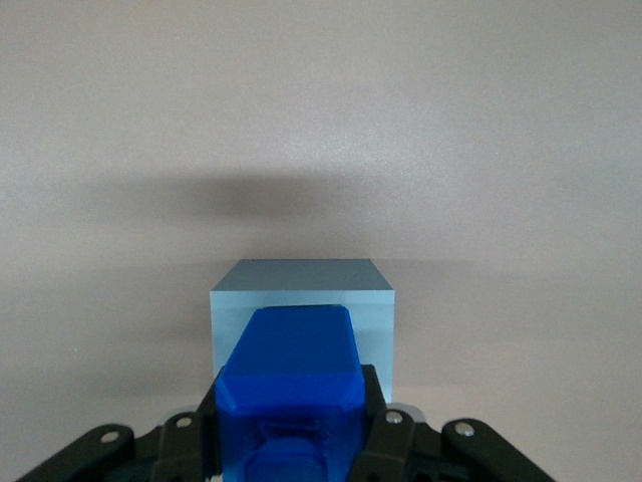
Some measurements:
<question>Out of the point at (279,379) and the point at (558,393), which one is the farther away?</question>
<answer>The point at (558,393) is farther.</answer>
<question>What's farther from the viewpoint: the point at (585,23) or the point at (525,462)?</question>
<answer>The farther one is the point at (585,23).</answer>
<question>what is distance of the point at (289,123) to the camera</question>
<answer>It's roughly 0.257 m from the lens.</answer>
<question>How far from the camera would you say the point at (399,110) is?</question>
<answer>Around 0.259 m.</answer>
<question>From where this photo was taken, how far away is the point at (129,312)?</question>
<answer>Depth: 0.269 m.</answer>
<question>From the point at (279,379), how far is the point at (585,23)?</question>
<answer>My estimate is 0.301 m.</answer>
